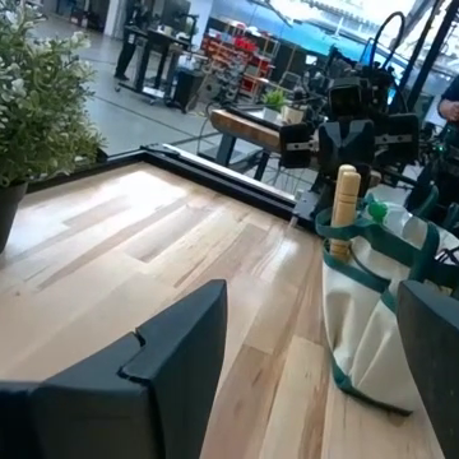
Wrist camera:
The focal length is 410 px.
Operator: does the gripper need to shift left to line up with the bag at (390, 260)
True or false?
Robot: False.
Operator: What distance along the pointing axis separates the jaws from the bag? Tell me briefly.
Robot: Close to 23.1 centimeters.
